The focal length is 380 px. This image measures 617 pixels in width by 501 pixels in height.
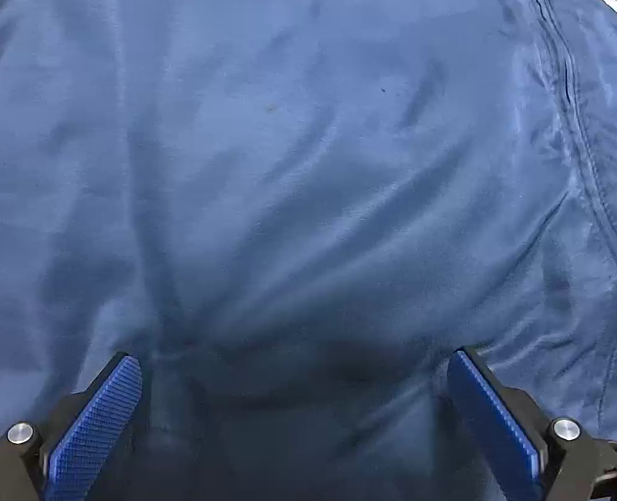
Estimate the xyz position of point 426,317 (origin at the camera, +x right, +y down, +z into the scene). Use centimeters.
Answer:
(4.0, 2.3, 12.4)

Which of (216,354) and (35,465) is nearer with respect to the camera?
(35,465)

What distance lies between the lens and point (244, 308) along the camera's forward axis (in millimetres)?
120

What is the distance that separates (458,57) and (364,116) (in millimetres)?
52

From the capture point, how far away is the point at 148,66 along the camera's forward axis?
0.120 meters

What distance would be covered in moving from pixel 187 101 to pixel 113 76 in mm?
34

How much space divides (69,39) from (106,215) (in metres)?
0.082

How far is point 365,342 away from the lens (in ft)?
0.400

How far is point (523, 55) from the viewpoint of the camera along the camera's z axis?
13.5 cm

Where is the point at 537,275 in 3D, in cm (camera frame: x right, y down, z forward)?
(9.2, 1.0, 13.3)

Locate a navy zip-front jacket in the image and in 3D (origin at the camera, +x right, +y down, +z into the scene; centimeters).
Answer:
[297, 147], at (-0.4, -3.4, 12.4)

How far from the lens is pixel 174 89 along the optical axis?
12.1cm

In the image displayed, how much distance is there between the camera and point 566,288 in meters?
0.133

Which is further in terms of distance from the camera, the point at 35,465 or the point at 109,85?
the point at 109,85

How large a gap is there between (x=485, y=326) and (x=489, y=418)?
0.050m

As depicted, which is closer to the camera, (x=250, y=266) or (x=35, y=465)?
(x=35, y=465)

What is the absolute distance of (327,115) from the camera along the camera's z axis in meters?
0.126

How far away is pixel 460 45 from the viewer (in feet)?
0.434
